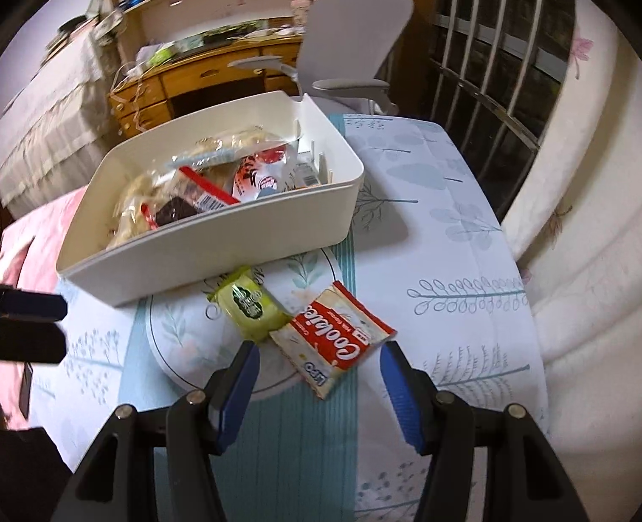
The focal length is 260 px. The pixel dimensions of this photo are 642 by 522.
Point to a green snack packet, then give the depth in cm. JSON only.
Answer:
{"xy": [251, 306], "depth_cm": 21.3}

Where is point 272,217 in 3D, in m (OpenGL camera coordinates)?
(-0.038, 0.034, -0.200)

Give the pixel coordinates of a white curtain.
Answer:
(594, 197)

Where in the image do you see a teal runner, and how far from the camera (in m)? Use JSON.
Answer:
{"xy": [293, 453], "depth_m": 0.159}

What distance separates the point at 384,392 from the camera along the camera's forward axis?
18.6 centimetres

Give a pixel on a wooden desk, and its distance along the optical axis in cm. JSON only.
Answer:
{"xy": [199, 83], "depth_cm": 90.2}

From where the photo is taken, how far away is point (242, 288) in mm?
224

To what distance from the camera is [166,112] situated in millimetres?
984

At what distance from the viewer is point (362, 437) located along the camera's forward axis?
0.166 m

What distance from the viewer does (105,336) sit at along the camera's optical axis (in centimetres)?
20.8

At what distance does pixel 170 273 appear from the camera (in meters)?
0.217

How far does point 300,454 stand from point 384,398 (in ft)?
0.266

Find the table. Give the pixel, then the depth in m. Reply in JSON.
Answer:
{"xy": [446, 224], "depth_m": 0.287}

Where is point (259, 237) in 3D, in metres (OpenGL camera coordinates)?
(-0.052, 0.020, -0.216)

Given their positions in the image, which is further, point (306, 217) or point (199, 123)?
point (199, 123)

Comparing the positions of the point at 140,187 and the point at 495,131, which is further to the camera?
the point at 495,131

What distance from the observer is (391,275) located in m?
0.247

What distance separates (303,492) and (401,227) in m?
0.278

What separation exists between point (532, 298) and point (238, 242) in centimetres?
34.9

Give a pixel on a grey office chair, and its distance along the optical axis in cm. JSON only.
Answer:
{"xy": [347, 58], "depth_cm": 67.6}

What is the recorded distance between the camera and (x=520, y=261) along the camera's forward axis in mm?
285

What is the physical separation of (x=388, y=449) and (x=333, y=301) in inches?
5.28

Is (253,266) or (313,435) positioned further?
(253,266)
